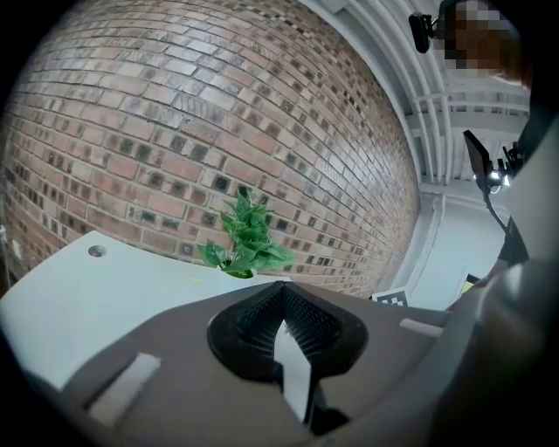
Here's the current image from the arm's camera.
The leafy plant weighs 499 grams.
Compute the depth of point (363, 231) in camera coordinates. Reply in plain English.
I'd estimate 0.860 meters.

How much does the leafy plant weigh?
The leafy plant weighs 499 grams.

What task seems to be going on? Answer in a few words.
Unclear; gripper near a table

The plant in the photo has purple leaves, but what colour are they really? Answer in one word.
Green

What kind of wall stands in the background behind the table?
It is a brick wall.

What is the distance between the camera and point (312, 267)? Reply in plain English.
Approximately 0.682 meters.

